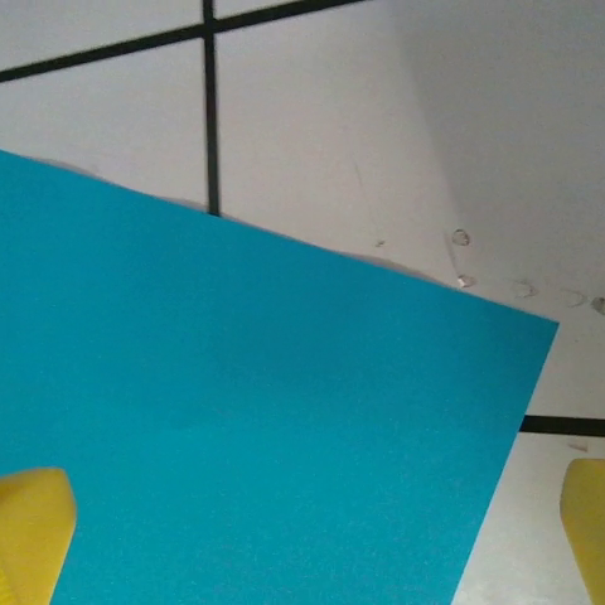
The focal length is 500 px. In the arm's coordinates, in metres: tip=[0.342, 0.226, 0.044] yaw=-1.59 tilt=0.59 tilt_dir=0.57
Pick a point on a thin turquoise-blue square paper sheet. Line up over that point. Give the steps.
Thin turquoise-blue square paper sheet: pixel (279, 419)
Going straight down, the gripper lands at: (356, 449)
Offset right in the image ≈ -0.020 m
Offset up in the image ≈ 0.007 m
Image right, in the arm's axes = (cos(yaw), sin(yaw)) = (cos(-1.59), sin(-1.59)) = (-0.019, -1.000)
Image up, in the arm's axes = (-sin(yaw), cos(yaw)) = (1.000, -0.019)
Move = offset right · image right + offset up · image up = -0.020 · (-0.019, -1.000) + 0.007 · (1.000, -0.019) = (0.007, 0.020) m
New position = tip + move = (0.342, 0.226) + (0.007, 0.020) = (0.349, 0.246) m
Distance to move = √(0.007² + 0.020²) = 0.021 m
Lined up already (within 0.02 m)? 0.021 ≥ 0.02, so no
